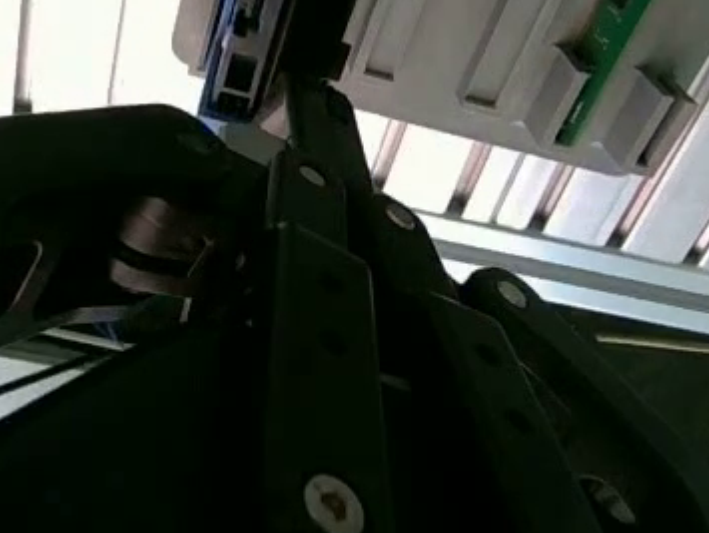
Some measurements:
measured depth of pixel x=280, y=58:
15.4cm
distance pixel x=22, y=138 to pixel x=480, y=202:
29.4cm
additional distance pixel x=480, y=202 beyond pixel x=642, y=450:
26.2cm
